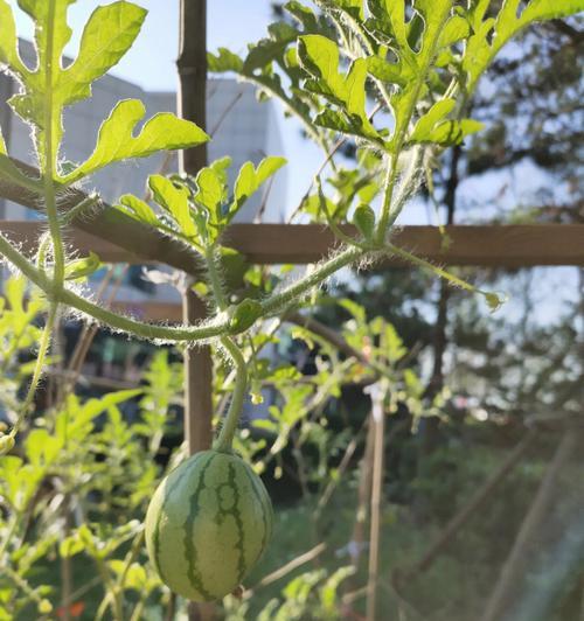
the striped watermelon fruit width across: 4.7 centimeters
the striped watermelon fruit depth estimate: 40.8 centimeters
